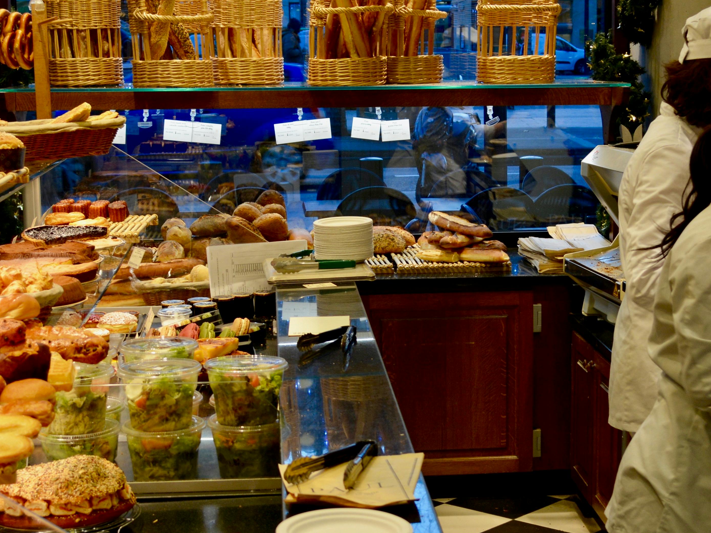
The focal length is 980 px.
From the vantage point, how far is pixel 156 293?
353 cm

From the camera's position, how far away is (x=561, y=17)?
555 centimetres

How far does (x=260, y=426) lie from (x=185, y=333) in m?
0.84

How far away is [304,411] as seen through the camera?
2307 millimetres

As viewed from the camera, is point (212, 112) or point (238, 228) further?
point (212, 112)

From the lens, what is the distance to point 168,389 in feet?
7.18

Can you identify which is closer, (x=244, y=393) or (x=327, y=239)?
(x=244, y=393)

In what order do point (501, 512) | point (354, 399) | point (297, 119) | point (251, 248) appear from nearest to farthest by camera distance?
point (354, 399) → point (251, 248) → point (501, 512) → point (297, 119)

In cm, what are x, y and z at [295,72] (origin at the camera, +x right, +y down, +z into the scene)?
(-34, -109, 550)

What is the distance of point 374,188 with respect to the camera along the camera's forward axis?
5.43 m

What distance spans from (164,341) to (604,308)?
7.31ft

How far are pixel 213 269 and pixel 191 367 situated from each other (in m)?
1.37

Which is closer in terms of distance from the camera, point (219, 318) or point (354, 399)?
point (354, 399)

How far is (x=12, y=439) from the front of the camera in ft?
6.00

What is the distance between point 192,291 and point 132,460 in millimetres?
1520

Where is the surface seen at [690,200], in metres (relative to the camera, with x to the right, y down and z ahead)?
(0.85, -0.17, 2.48)

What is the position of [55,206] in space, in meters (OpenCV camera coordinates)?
(-1.25, -0.25, 4.07)

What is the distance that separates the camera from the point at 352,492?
5.87 ft

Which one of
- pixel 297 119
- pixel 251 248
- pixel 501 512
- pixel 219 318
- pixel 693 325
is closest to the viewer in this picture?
pixel 693 325

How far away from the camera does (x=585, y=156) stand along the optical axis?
5.54m

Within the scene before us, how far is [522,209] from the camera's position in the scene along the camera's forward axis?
5496 millimetres

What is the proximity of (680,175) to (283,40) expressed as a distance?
3123 mm

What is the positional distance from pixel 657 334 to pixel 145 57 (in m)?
3.19
